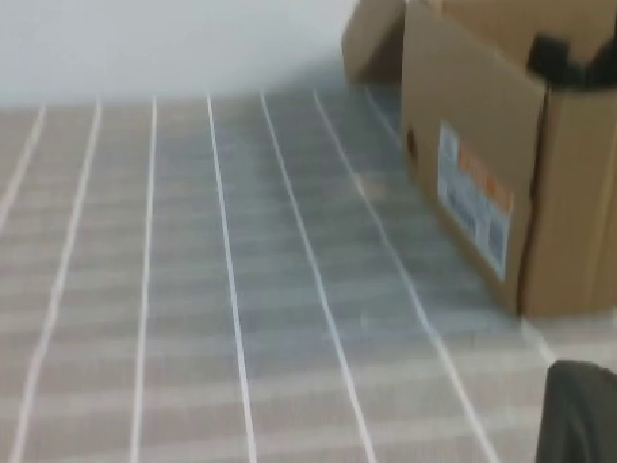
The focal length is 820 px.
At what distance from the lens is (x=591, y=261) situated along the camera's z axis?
0.402 meters

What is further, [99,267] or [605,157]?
[99,267]

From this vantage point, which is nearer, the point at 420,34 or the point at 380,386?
the point at 380,386

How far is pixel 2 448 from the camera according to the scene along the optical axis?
0.344 meters

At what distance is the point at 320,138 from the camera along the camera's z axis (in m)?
0.651

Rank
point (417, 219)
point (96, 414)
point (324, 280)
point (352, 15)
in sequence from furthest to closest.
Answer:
point (352, 15), point (417, 219), point (324, 280), point (96, 414)

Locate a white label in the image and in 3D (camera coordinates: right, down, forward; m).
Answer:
(475, 198), at (0.091, -0.018, 0.450)

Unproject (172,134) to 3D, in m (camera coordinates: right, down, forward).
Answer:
(-0.110, -0.078, 0.663)

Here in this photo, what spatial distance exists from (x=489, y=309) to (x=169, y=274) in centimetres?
17.9

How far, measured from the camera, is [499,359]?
39.3cm

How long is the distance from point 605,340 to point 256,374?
171 mm

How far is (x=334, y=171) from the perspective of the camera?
59.5cm

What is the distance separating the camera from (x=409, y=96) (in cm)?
55.1

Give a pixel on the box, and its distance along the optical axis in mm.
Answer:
(585, 213), 387 mm

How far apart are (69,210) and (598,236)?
0.332 m

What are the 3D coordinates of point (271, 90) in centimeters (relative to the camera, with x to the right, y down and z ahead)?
(-3.4, -12.9, 75.5)

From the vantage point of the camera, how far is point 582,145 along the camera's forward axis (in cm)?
36.8

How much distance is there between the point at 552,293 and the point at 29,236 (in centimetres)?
31.5

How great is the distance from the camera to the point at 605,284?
1.351ft
